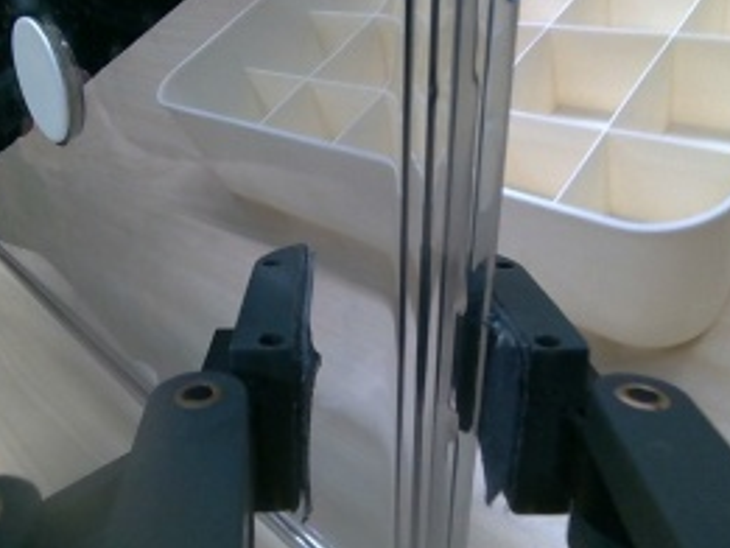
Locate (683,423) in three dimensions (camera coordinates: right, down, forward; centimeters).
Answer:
(3.5, 1.6, 6.8)

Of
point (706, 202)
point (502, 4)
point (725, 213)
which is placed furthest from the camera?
point (706, 202)

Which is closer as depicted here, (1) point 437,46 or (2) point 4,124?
(1) point 437,46

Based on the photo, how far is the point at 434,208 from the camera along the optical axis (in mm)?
74

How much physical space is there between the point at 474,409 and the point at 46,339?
1.114ft

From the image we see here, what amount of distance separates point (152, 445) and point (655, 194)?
234 millimetres

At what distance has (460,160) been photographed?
0.236 ft

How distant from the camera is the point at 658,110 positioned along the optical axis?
27.7 centimetres

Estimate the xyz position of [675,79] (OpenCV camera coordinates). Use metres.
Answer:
(0.137, -0.086, 0.274)

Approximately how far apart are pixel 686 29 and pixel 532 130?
0.279 feet

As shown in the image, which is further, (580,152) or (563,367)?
(580,152)

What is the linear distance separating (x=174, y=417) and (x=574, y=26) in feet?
0.932

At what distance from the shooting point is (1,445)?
1.012ft

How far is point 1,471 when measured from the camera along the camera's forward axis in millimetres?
297

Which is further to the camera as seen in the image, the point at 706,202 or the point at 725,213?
the point at 706,202

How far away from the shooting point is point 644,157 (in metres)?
0.236

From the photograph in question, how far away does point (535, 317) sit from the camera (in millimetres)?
82

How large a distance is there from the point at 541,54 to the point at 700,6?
0.226 feet

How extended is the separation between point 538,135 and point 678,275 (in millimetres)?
96

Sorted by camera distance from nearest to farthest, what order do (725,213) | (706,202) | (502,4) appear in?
1. (502,4)
2. (725,213)
3. (706,202)

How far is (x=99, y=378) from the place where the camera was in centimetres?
31.6

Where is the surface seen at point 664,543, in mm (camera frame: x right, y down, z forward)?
(26, 23, 55)

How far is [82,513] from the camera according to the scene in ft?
0.194
